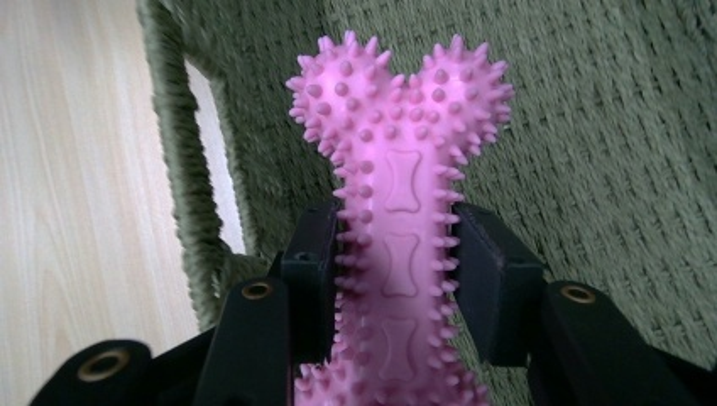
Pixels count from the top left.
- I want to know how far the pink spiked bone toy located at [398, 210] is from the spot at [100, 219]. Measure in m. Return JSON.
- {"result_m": 0.239}
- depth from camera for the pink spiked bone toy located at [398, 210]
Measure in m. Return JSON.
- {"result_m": 0.087}
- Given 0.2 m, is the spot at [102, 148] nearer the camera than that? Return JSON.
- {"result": false}
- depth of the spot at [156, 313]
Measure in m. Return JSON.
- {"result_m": 0.231}
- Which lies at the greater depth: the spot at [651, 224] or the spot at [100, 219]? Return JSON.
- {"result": "spot at [100, 219]"}
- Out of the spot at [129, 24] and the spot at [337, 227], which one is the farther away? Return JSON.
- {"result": "spot at [129, 24]"}
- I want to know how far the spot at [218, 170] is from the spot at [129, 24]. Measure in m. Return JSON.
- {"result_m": 0.131}
